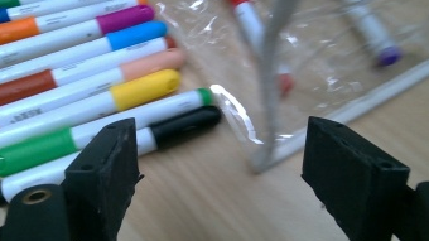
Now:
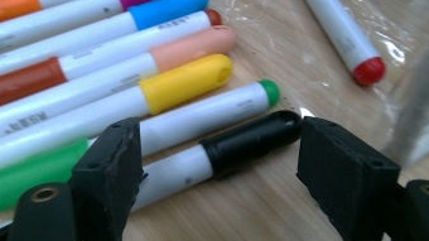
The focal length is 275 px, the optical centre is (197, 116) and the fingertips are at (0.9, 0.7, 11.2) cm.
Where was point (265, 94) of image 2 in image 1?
[200, 98]
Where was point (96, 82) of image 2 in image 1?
[78, 88]
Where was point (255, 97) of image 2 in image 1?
[192, 100]
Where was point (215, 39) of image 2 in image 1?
[168, 58]
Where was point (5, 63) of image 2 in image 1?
[11, 73]
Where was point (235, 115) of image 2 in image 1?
[177, 112]
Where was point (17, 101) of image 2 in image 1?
[19, 100]
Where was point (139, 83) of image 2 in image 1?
[110, 89]
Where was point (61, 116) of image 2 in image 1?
[52, 111]
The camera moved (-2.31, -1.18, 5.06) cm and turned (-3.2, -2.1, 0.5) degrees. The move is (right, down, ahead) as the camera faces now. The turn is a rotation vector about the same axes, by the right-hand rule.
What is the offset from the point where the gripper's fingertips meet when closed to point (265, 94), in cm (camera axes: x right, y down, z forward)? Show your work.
Match in image 1: (200, 98)
Lens distortion: small
With the camera's turn undone = (200, 98) rotated by (3.2, 2.1, -0.5) degrees = (210, 82)
Shift in x = 210 - 265 = -55 px
Pixels from centre = 210 - 197 = 13 px
Depth = (focal length * move right - pixels from centre * move ahead) / shift = (275 * (-2.31) - 13 * 5.06) / (-55) = (-635.25 - 65.78) / (-55) = -701.03 / (-55) = 12.7 cm
Right of the camera = (x - centre x) * depth / focal length = (265 - 197) * 12.7 / 275 = 3.1 cm
Down from the camera = (y - centre y) * depth / focal length = (94 - 116) * 12.7 / 275 = -1.0 cm
From the fingertips = (right, down, depth) - fingertips = (3.1, -1.0, 12.7) - (0.9, 0.7, 11.2) = (2.2, -1.7, 1.5) cm
Would closing now pinch that exact spot? no
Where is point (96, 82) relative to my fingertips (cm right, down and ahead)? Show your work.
Match in image 1: (78, 88)
Lens distortion: small
With the camera's turn undone = (78, 88) rotated by (3.2, 2.1, -0.5) degrees = (89, 74)
Shift in y = 74 - 82 = -8 px, too small to triangulate
Depth: about 12.8 cm
Right of the camera = (x - centre x) * depth / focal length = (96 - 197) * 12.8 / 275 = -4.7 cm
Down from the camera = (y - centre y) * depth / focal length = (82 - 116) * 12.8 / 275 = -1.6 cm
From the fingertips = (right, down, depth) - fingertips = (-4.7, -1.6, 12.8) - (0.9, 0.7, 11.2) = (-5.6, -2.3, 1.6) cm
Would closing now pinch that exact spot? no
